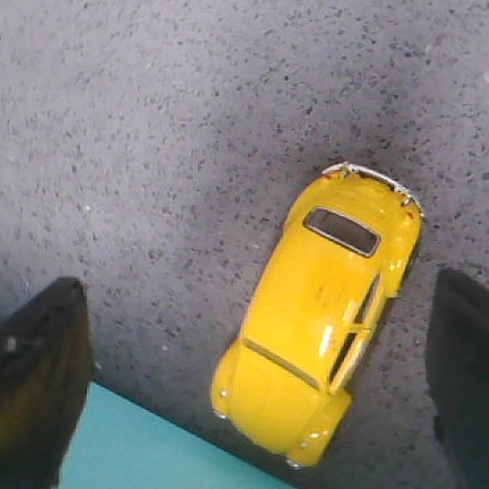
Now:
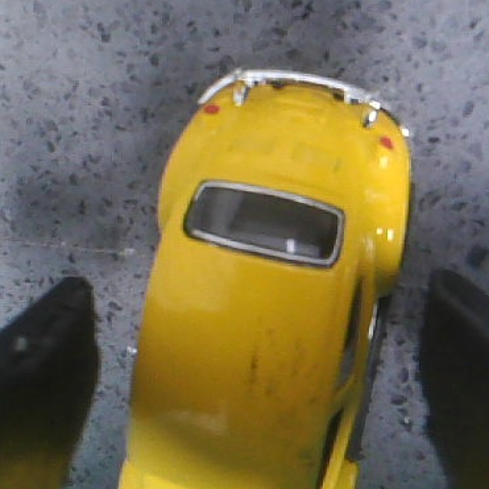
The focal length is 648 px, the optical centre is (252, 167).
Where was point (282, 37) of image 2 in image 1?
[371, 154]
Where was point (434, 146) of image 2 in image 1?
[435, 230]
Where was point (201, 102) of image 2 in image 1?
[323, 172]
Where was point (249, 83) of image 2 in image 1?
[350, 170]
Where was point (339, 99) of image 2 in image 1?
[392, 189]
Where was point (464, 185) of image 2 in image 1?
[446, 254]
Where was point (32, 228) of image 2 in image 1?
[205, 220]
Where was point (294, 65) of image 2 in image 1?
[374, 168]
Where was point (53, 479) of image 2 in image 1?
on the gripper
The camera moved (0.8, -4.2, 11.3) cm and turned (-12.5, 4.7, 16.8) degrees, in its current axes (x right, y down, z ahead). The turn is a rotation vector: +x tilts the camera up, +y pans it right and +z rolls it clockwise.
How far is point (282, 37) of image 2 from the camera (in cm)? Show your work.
Match in image 1: (371, 154)
Lens distortion: small
Without the rotation = (371, 154) rotated by (12.5, -4.7, -16.8) degrees = (290, -15)
Shift in y = -15 - 37 = -52 px
Pixels from centre = -15 - 167 = -182 px
Depth = (focal length × move down - pixels from centre × move ahead) / shift = (648 × (-4.2) - (-182) × 11.3) / (-52) = (-2721.6 - (-2056.6)) / (-52) = -665 / (-52) = 12.8 cm
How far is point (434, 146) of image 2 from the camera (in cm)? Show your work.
Match in image 1: (435, 230)
Lens distortion: small
Without the rotation = (435, 230) rotated by (12.5, -4.7, -16.8) degrees = (371, 43)
Shift in y = 43 - 146 = -103 px
Pixels from centre = 43 - 167 = -124 px
Depth = (focal length × move down - pixels from centre × move ahead) / shift = (648 × (-4.2) - (-124) × 11.3) / (-103) = (-2721.6 - (-1401.2)) / (-103) = -1320.4 / (-103) = 12.8 cm
